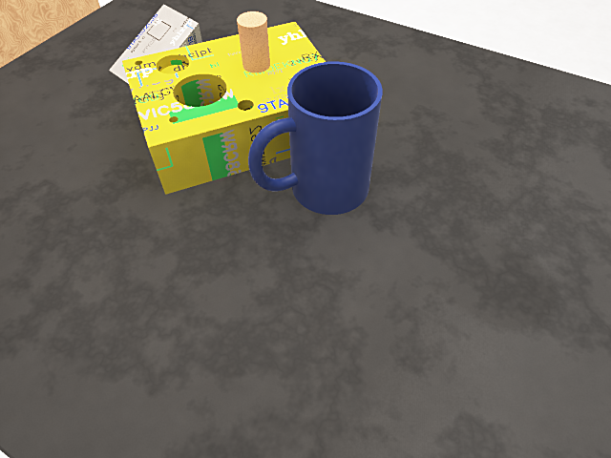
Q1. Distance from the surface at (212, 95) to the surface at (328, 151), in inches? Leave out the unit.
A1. 6

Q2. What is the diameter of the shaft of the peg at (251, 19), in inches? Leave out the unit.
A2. 1

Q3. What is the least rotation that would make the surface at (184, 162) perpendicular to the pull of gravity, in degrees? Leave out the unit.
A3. 90

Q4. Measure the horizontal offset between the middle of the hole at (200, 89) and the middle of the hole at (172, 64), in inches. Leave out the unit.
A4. 2

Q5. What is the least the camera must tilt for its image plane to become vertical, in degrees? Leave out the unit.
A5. 52

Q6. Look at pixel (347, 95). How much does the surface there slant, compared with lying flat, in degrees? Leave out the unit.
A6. 90

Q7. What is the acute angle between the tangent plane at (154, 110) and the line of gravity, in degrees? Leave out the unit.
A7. 90

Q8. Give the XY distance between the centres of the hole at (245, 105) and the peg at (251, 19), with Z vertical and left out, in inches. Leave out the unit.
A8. 2

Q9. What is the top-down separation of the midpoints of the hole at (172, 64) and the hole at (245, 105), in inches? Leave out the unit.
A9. 4

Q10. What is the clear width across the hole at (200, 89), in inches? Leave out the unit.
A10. 2

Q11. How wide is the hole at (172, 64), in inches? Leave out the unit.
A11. 1

